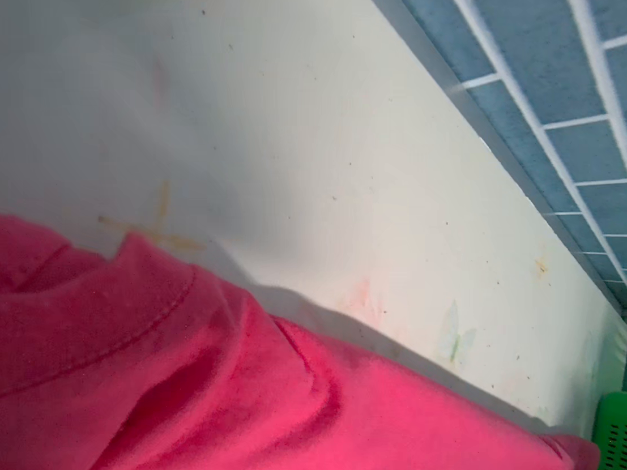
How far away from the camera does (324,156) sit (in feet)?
0.510

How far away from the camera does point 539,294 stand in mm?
340

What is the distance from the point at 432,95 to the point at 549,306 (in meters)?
0.246

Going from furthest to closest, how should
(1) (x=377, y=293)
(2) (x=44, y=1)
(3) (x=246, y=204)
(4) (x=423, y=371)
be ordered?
(4) (x=423, y=371), (1) (x=377, y=293), (3) (x=246, y=204), (2) (x=44, y=1)

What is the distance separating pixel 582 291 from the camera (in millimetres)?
436

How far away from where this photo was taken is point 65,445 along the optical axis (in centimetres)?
7.5

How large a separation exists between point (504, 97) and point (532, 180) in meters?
0.120

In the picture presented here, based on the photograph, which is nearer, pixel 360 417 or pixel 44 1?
pixel 44 1

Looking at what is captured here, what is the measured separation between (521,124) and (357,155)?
0.606 ft

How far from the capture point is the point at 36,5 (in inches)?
3.38

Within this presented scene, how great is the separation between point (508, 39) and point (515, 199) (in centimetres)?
10.3

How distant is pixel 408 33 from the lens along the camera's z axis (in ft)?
0.697

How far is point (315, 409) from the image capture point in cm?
13.6

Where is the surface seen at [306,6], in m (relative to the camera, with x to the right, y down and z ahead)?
(-0.004, -0.077, 0.149)

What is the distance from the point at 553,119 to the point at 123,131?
28.5 centimetres

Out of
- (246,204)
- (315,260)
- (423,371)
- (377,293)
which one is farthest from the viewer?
(423,371)

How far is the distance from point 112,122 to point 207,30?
4.2 centimetres

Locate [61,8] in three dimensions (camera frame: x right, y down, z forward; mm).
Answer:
(-61, -50, 89)

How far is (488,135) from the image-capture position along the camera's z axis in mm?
287

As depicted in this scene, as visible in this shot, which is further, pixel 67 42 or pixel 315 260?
pixel 315 260

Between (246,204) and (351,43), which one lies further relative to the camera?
(351,43)

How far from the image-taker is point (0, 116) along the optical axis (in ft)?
0.261

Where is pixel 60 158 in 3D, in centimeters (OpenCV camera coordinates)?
(-6.2, -1.7, 8.8)
